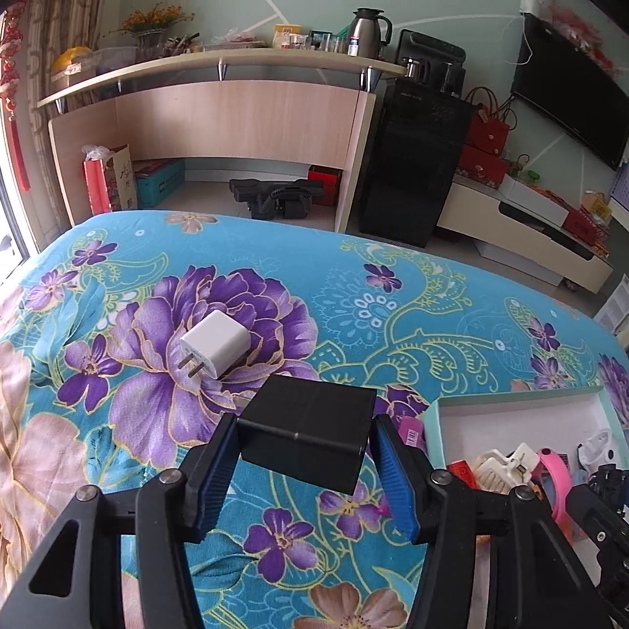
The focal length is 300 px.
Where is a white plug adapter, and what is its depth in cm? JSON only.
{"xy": [217, 341], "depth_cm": 22.2}
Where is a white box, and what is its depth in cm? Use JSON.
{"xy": [518, 193], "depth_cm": 99.2}
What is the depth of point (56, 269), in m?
0.279
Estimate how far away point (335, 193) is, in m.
1.269
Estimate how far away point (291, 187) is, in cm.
90.1
